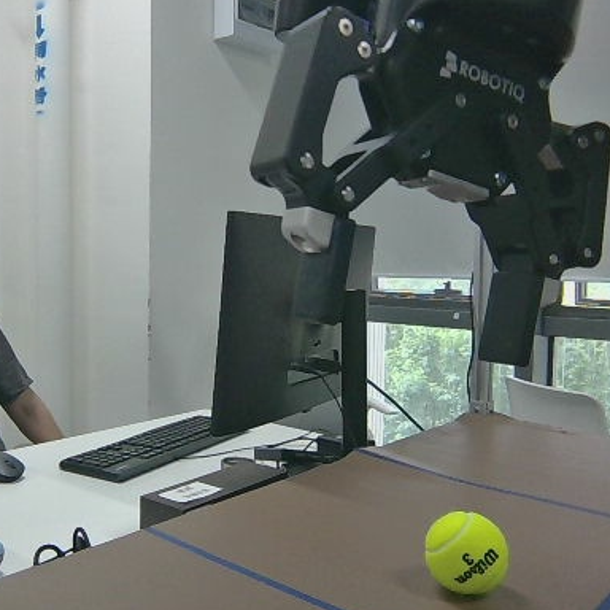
Query: How far do you reckon the monitor at (x=286, y=362) is from the ball at (x=466, y=545)?
A) 109 centimetres
B) 56 centimetres
C) 212 centimetres
Result: B
Query: Please work out how wide the ball is.
A) 21 centimetres
B) 37 centimetres
C) 7 centimetres
D) 12 centimetres
Result: C
Query: how far away is the ball from the camera in this shot
A) 40 centimetres
B) 62 centimetres
Result: B
